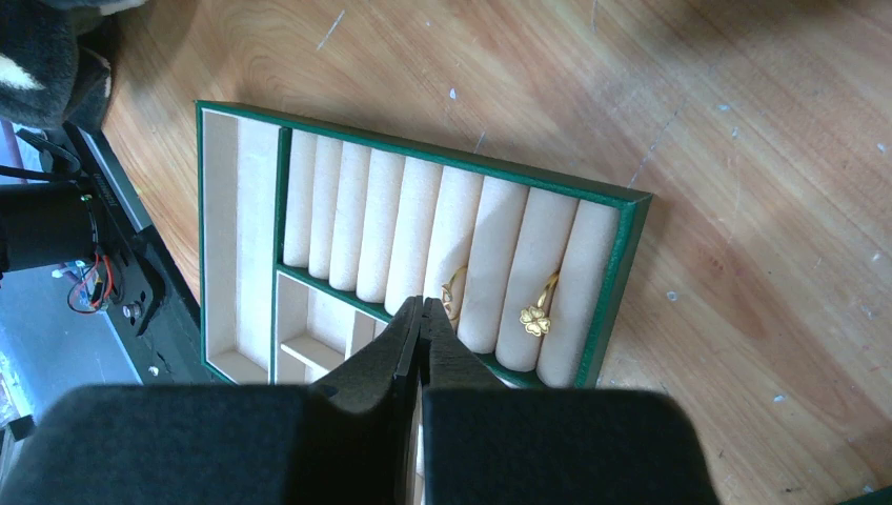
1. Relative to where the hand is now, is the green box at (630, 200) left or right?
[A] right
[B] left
[A]
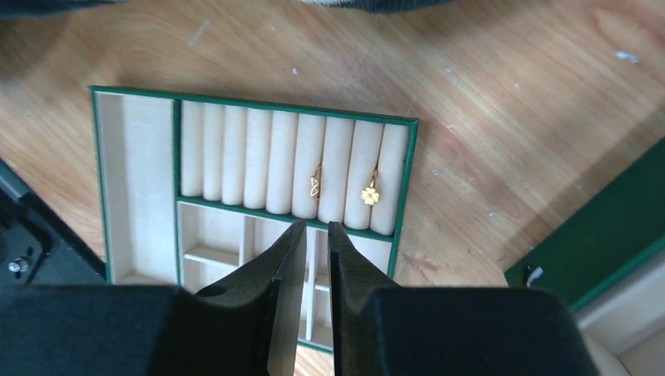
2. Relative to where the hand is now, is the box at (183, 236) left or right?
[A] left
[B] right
[A]
